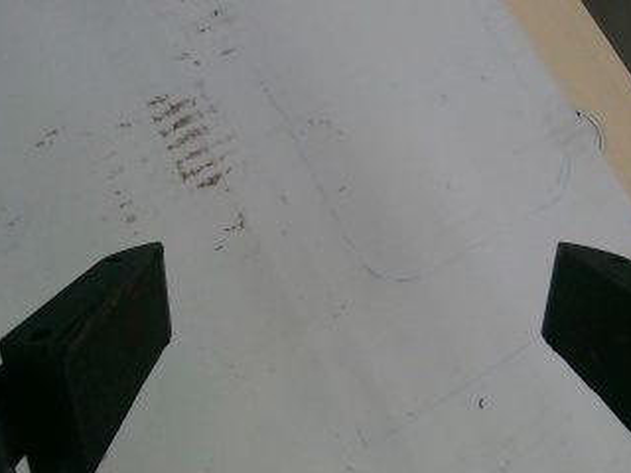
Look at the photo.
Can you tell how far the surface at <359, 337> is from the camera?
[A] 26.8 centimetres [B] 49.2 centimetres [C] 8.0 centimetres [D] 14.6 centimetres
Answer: [A] 26.8 centimetres
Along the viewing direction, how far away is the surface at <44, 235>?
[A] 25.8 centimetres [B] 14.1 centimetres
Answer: [A] 25.8 centimetres
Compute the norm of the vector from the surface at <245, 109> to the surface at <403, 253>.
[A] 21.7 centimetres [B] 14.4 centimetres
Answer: [B] 14.4 centimetres
